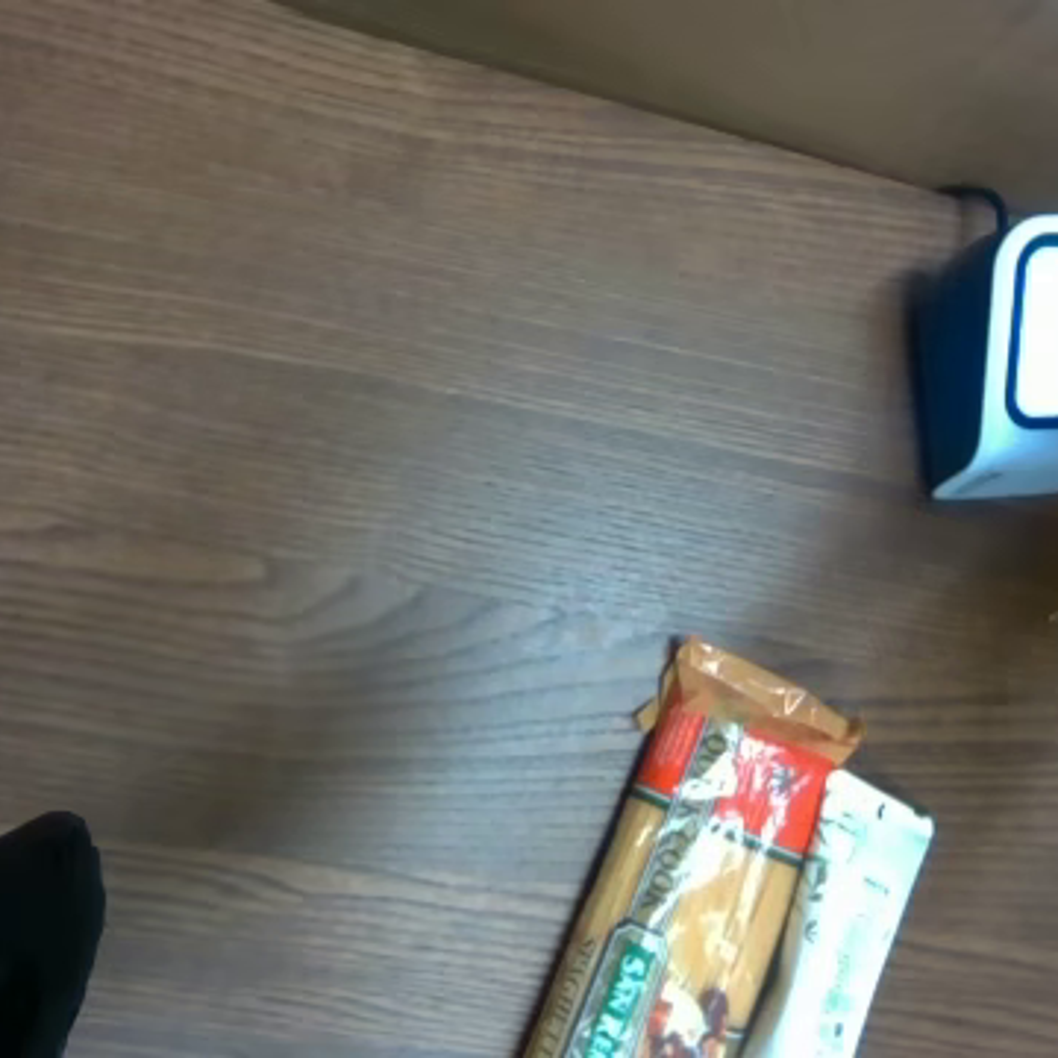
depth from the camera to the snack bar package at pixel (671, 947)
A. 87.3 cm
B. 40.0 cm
B.
